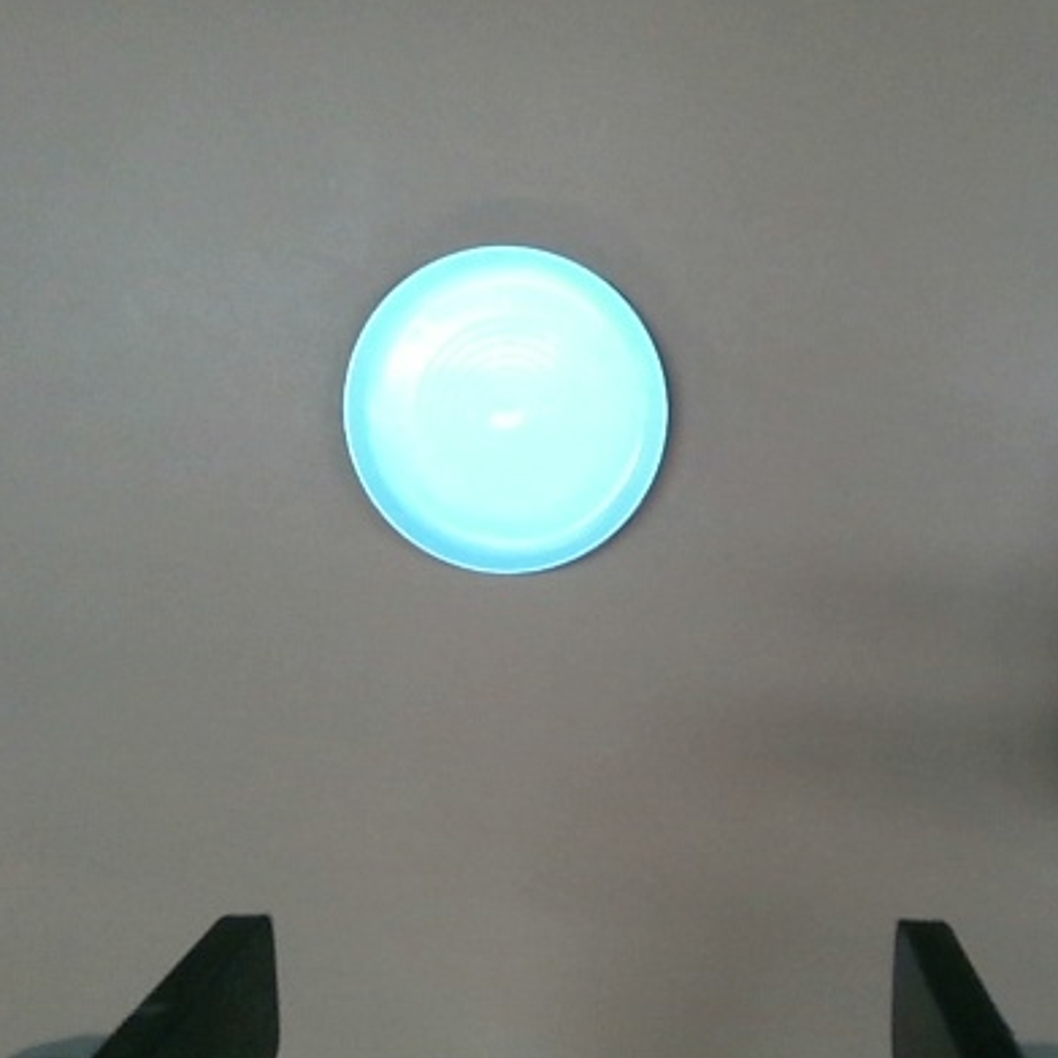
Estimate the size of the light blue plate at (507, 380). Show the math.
Real size: about 18.5 cm
Edges: (506, 247), (506, 572)
Size in pixels = 572 - 247 = 325 px
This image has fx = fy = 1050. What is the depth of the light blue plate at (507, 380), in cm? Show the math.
Depth = focal length * real size / size in pixels = 1050 * 18.5 / 325 = 59.8 cm
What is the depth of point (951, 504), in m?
0.63
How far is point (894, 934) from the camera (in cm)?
66.5
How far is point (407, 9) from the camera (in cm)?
58.4
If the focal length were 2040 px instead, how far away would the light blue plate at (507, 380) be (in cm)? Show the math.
Depth = focal length * real size / size in pixels = 2040 * 18.5 / 325 = 116.1 cm
